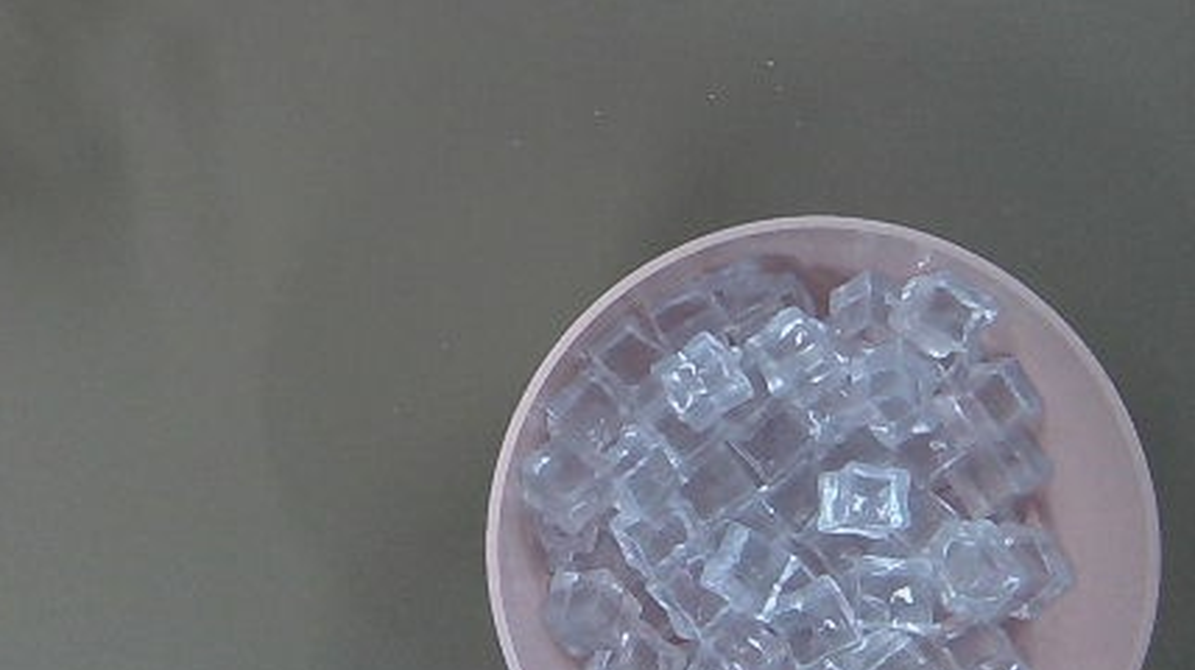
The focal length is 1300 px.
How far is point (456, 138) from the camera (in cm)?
48.4
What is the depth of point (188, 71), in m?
0.49
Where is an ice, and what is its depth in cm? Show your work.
Location: (861, 495)
Edge pixels: (820, 497), (907, 503)
Span in pixels = √((907 - 820)² + (503 - 497)²) = 87 px
Actual span ≈ 2.8 cm
Distance = focal length · actual span / span in pixels = 1300 · 2.8 / 87 = 41.8 cm
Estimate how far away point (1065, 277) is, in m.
0.48
